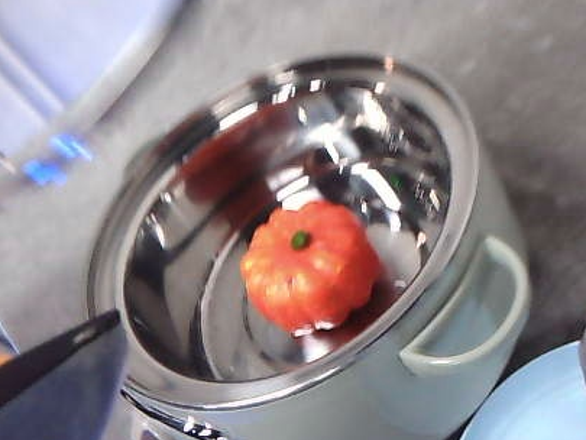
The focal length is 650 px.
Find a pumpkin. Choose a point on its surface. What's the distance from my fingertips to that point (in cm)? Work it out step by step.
Where the fingertips would meet: pixel (355, 328), depth ≈ 13.4 cm
Pumpkin: pixel (308, 267), depth ≈ 36.4 cm
Ahead = object depth − fingertip depth = 36.4 − 13.4 = 23.0 cm
Right of the fingertips ≈ -2.6 cm
Down from the fingertips ≈ 1.0 cm
Distance = √(ahead² + right² + down²) = √(23.0² + (-2.6)² + 1.0²) = 23.2 cm
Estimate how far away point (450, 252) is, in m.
0.29
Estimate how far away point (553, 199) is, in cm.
45.1
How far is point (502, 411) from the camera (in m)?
0.36
